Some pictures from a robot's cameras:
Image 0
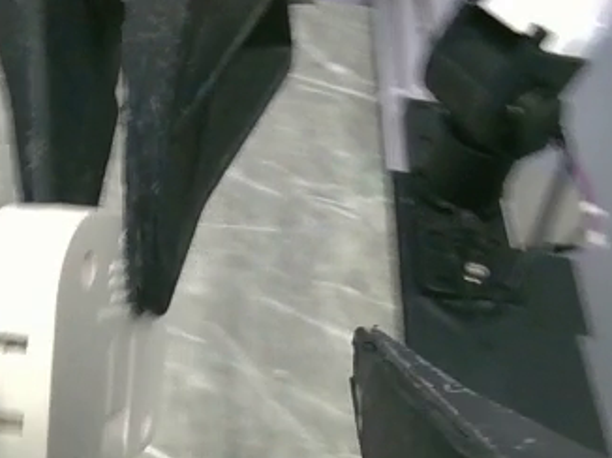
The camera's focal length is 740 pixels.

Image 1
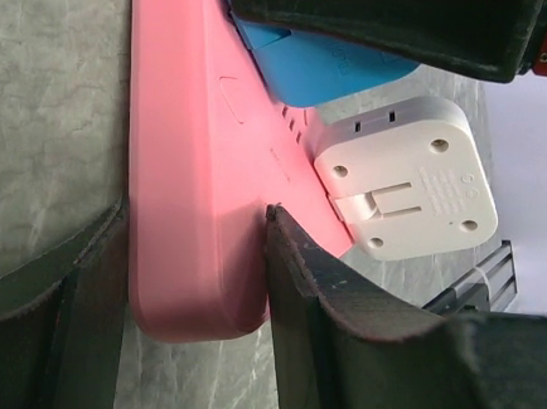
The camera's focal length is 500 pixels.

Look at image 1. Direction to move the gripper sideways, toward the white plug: right.
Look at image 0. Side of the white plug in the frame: left.
